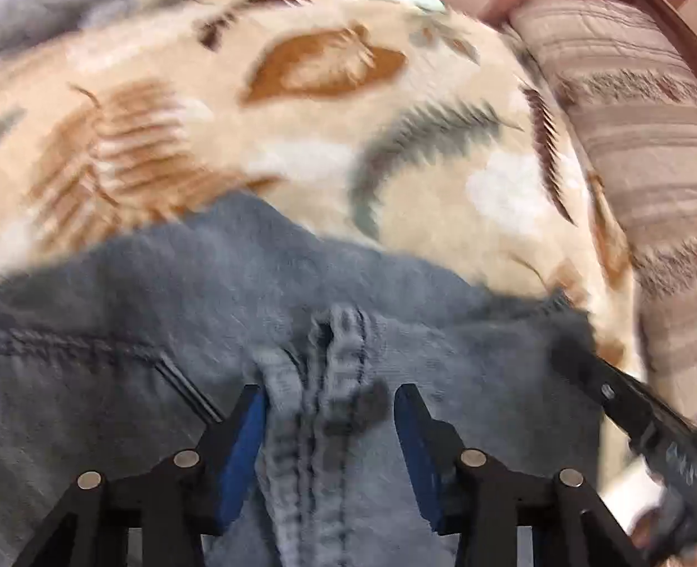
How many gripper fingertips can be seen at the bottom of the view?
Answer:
Two gripper fingertips can be seen.
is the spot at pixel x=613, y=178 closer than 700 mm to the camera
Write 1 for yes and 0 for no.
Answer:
1
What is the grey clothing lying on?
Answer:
It is lying on a cream blanket with a leaf pattern.
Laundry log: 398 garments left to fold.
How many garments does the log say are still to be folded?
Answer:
The log says 398 garments are left to fold.
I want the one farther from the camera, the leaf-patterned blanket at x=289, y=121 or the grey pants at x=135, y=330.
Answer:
The leaf-patterned blanket
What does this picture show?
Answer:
A black gripper with blue tips is held over a grey denim garment with thick seams, which lies on a cream blanket printed with leaves, with striped beige fabric off to the right.
